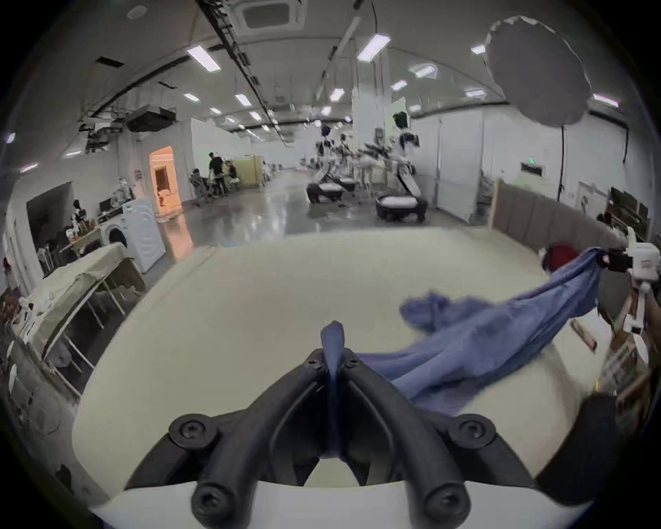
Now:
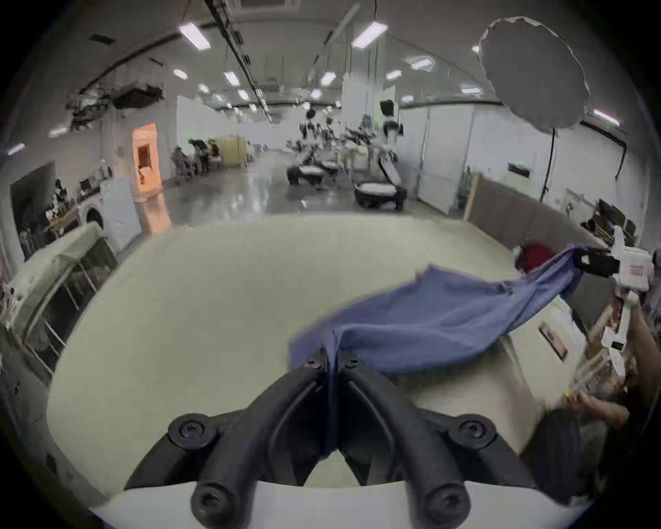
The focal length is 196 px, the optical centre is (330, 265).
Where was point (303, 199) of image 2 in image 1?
[325, 216]
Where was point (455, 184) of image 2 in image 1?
[474, 191]
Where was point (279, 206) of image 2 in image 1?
[299, 223]
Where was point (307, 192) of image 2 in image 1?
[329, 209]
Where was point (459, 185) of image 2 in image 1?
[477, 191]
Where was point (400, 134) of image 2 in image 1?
[416, 146]
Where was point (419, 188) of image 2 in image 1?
[438, 197]
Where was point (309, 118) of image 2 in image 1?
[324, 135]
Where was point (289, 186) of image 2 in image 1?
[310, 204]
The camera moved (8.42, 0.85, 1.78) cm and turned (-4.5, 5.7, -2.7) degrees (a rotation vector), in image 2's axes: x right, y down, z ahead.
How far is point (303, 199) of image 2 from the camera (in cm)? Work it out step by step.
Same point in image 1: (325, 216)
Lens distortion: small
With the camera's turn undone = (325, 216) rotated by (4.5, -5.7, 2.7) degrees = (308, 198)
Shift in x = 308 − 303 = 5 px, too small to triangulate
Depth ≈ 291.3 cm
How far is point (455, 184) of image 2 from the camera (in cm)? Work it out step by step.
Same point in image 1: (474, 191)
Lens distortion: too large to triangulate
Depth ≈ 228.3 cm
